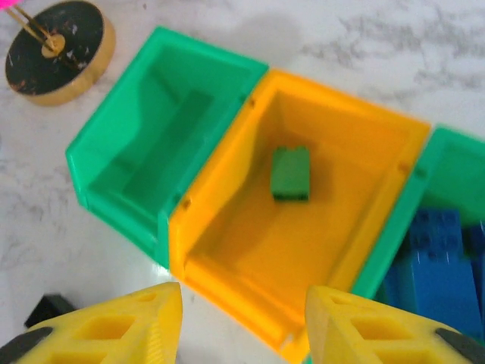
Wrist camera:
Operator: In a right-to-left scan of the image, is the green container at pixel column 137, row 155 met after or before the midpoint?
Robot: after
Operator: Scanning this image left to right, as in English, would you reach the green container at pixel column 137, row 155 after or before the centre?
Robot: before
